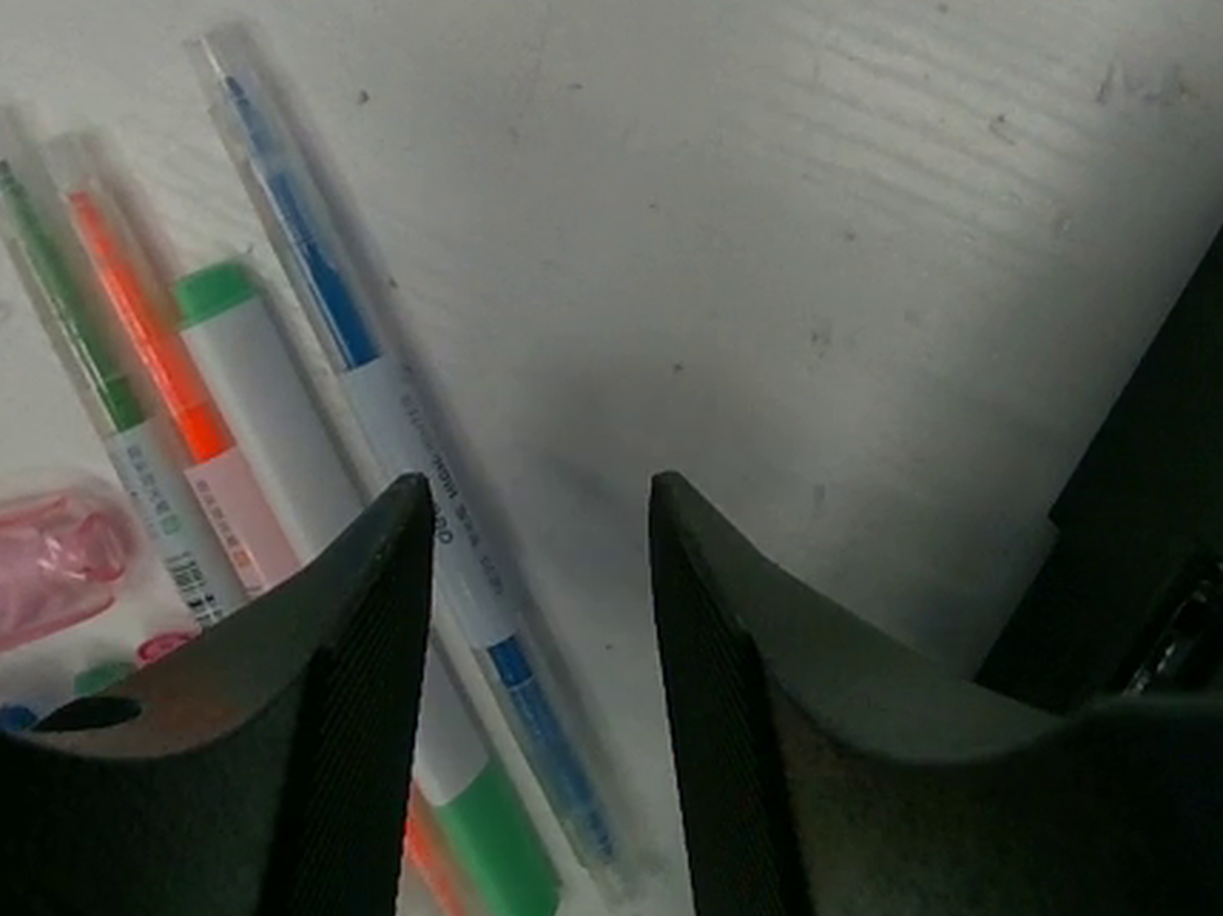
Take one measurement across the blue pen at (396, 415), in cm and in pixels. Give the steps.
Physical size ~ 14.9 cm
Endpoints: (214, 33), (611, 864)
Size in pixels = sqrt((611 - 214)**2 + (864 - 33)**2) = 921 px
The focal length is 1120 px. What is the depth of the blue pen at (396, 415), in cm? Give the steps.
Distance from the camera = focal length * physical size / size in pixels = 1120 * 14.9 / 921 = 18.1 cm
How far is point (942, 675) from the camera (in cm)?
8.4
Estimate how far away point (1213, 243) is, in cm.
15.2
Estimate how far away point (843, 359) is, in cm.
16.5
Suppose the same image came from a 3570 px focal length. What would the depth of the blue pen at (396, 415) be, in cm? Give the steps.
Distance from the camera = focal length * physical size / size in pixels = 3570 * 14.9 / 921 = 57.8 cm
